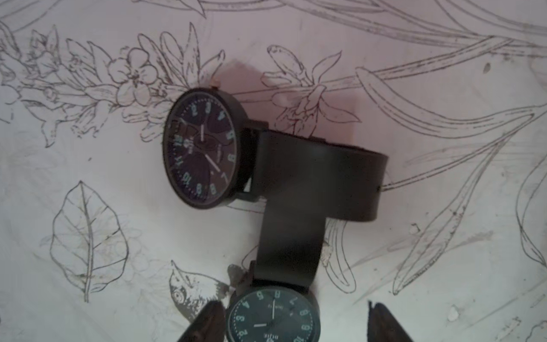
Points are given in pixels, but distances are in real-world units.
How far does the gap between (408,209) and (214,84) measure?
97 mm

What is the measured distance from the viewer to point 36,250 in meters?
0.14

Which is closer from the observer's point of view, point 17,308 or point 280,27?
point 280,27

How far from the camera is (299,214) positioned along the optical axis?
92 mm

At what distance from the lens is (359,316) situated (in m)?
0.13

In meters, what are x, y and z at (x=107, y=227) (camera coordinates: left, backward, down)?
(0.070, -0.132, 0.022)

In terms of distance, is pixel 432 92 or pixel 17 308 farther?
pixel 17 308

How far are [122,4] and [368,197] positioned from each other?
0.379 feet

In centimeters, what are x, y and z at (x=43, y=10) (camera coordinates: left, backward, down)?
(8.9, -11.7, -5.9)

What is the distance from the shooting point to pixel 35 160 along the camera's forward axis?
5.04 inches

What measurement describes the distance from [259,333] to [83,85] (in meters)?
0.12

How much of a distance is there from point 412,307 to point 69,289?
0.15 m

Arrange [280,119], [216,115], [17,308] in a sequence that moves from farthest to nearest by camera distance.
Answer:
[17,308]
[280,119]
[216,115]

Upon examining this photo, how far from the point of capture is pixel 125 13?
116mm

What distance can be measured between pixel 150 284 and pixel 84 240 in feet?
0.11

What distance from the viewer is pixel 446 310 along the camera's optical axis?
0.429 ft

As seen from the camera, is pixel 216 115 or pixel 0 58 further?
pixel 0 58

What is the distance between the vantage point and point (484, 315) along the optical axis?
0.13 m

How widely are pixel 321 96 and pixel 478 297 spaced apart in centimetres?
11.4

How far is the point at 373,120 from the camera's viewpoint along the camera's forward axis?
0.12 m

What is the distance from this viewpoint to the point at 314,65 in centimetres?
11.5

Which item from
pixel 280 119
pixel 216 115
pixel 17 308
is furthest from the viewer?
pixel 17 308

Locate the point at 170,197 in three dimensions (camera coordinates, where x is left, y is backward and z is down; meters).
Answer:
(0.043, -0.128, 0.010)
